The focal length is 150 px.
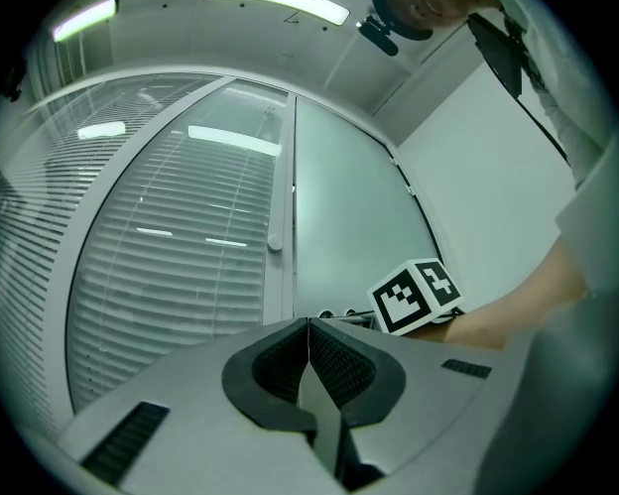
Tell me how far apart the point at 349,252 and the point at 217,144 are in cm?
49.5

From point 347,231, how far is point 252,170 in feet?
1.043

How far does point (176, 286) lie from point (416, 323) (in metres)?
0.343

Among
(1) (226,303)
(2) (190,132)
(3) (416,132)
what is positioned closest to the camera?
(1) (226,303)

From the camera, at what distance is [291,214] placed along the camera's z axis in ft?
1.125

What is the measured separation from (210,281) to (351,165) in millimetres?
704

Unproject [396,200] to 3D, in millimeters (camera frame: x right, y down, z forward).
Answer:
(451, -242, 698)

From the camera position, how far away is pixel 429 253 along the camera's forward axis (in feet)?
2.157

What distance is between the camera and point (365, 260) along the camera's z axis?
416 millimetres

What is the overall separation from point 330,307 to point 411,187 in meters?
1.067

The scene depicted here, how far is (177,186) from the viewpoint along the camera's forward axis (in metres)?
0.251

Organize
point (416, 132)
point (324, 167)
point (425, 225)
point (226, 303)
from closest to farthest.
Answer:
point (226, 303) → point (324, 167) → point (425, 225) → point (416, 132)

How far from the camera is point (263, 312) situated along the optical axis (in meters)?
0.239

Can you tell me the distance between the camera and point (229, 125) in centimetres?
39.6

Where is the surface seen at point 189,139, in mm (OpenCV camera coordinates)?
(-348, -316, 306)

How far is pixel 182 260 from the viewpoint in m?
0.213

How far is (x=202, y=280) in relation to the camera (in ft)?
0.719

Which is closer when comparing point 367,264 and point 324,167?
point 367,264

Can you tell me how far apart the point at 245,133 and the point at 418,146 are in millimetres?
1584

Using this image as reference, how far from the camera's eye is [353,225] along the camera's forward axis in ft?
1.491

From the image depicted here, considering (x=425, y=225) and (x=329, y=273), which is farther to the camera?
(x=425, y=225)

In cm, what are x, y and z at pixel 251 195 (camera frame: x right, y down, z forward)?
(-13.6, -12.2, 32.8)

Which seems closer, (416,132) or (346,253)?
(346,253)
